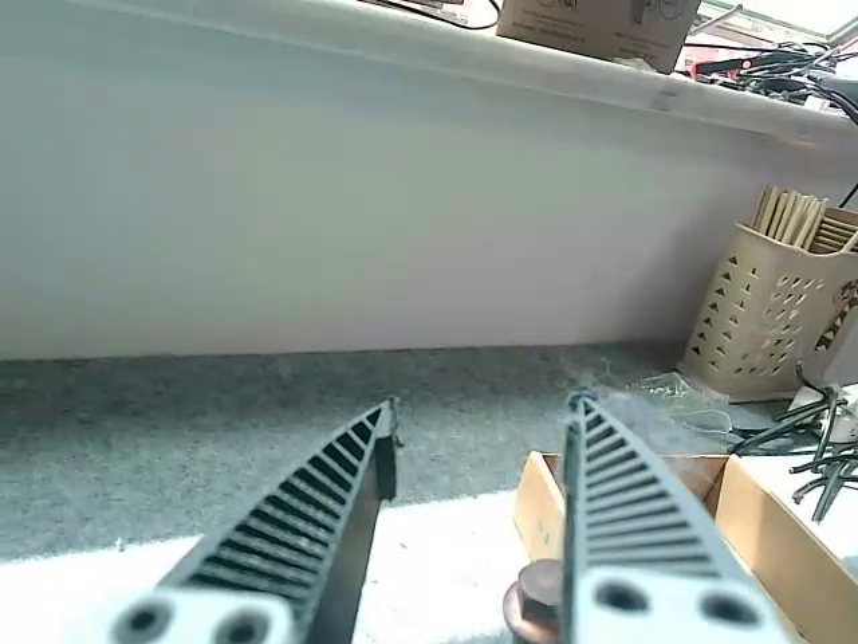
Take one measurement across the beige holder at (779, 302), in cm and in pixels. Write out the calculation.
Real size ≈ 15.9 cm
Edge pixels: (743, 400), (802, 250)
Apparent size = √((802 − 743)² + (400 − 250)²) = 161 px
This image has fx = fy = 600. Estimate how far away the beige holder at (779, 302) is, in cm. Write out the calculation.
Distance = focal length × real size ÷ apparent size = 600 × 15.9 ÷ 161 = 59.3 cm
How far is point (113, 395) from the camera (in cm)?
41.5
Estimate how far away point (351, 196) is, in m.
0.465
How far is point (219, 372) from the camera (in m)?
0.463
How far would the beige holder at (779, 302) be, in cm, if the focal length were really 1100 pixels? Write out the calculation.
Distance = focal length × real size ÷ apparent size = 1100 × 15.9 ÷ 161 = 108.6 cm
